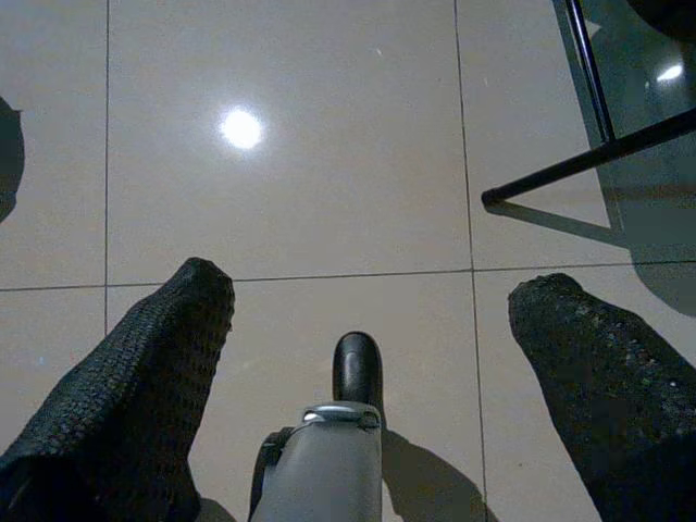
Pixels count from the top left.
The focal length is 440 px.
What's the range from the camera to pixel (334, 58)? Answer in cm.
68.8
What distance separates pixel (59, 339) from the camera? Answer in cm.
69.9
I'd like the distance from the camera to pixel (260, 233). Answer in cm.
68.3
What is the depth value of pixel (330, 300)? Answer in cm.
66.8
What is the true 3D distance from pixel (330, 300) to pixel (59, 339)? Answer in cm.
43.8
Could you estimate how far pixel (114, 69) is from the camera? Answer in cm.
71.7
